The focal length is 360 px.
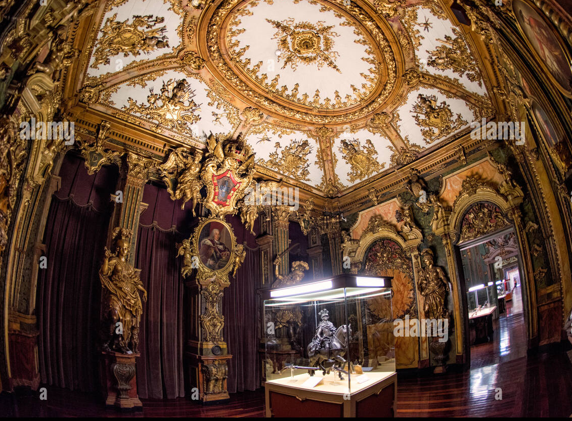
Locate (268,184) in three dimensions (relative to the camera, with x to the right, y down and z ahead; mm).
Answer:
(-546, -793, 10967)

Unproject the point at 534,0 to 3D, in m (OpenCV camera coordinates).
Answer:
(2.45, -2.07, 3.72)

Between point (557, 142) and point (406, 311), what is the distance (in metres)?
6.43

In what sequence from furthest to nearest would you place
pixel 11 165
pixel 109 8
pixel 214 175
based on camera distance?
pixel 214 175 > pixel 109 8 > pixel 11 165

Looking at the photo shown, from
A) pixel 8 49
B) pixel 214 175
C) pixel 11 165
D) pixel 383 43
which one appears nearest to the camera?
pixel 8 49

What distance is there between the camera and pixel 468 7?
17.0 ft

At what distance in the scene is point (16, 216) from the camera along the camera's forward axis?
602 centimetres

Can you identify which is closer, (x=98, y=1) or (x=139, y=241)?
(x=98, y=1)

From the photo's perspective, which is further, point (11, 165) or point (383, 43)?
point (383, 43)

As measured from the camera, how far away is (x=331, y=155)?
11220mm

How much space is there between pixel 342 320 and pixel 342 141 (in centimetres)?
652

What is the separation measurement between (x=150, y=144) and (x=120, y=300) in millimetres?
3878

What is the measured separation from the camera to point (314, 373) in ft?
17.5

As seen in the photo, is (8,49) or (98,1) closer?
(8,49)

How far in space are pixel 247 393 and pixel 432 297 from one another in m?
5.43

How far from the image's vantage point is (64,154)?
24.5ft

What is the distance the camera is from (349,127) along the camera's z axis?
1024cm

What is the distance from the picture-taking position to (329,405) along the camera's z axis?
4.40m

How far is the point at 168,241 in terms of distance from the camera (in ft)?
29.6

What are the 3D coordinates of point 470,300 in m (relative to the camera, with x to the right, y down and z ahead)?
(8.03, 3.97, 15.97)

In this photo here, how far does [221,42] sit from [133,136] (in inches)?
121

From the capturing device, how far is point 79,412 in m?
5.69

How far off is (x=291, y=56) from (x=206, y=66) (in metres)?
1.89
